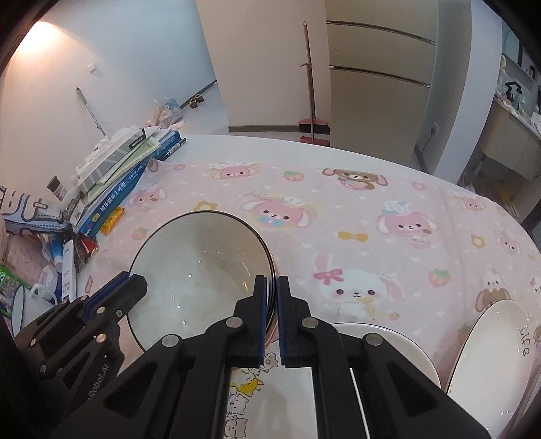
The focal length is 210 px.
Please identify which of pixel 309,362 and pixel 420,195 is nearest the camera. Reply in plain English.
Pixel 309,362 is closest.

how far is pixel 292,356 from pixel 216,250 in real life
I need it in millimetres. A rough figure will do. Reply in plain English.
Estimated: 107 millimeters.

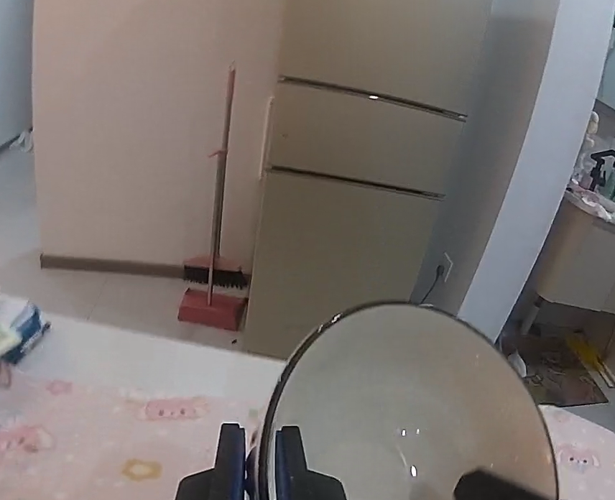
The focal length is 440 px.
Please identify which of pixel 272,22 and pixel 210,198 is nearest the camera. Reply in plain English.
Pixel 272,22 is closest.

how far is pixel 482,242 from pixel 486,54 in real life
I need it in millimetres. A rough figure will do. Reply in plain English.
Estimated: 743 millimeters.

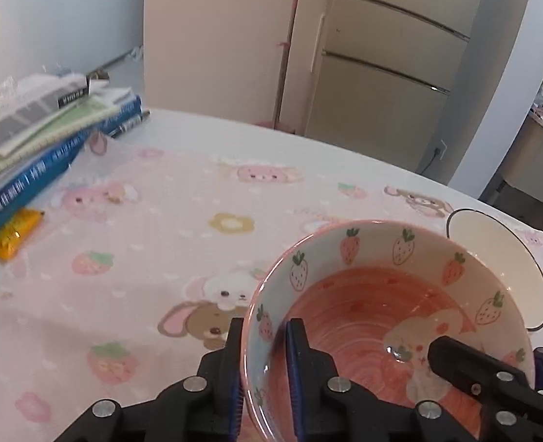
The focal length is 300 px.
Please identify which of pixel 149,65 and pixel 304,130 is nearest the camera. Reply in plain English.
Pixel 304,130 is closest.

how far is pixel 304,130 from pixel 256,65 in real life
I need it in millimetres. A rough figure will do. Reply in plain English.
Estimated: 492 millimeters.

